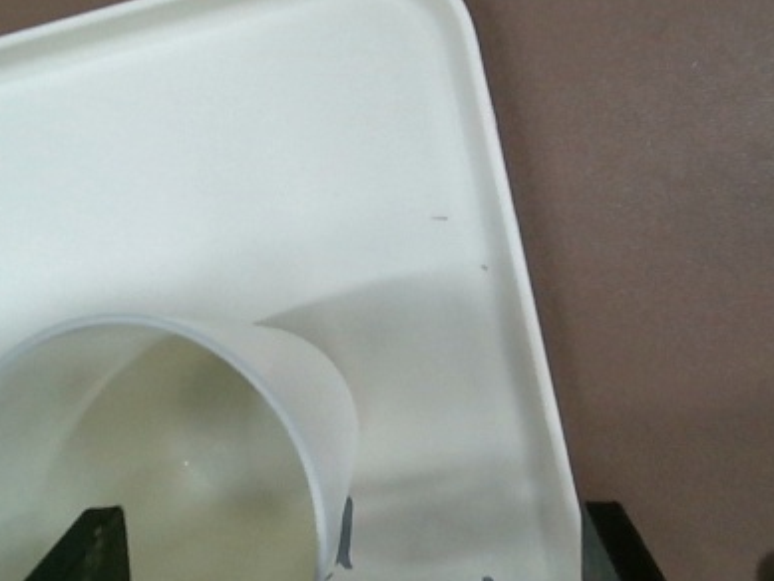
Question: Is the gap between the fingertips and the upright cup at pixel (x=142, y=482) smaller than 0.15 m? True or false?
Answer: True.

